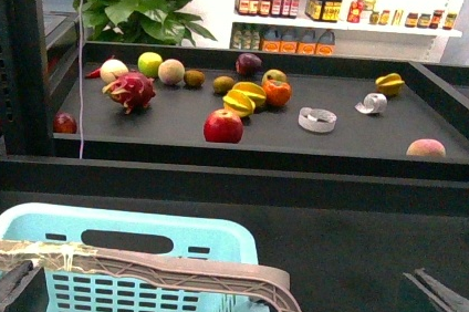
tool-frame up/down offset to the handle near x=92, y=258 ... 10.5 centimetres down
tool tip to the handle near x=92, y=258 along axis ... 14.3 centimetres
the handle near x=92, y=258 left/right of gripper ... Left
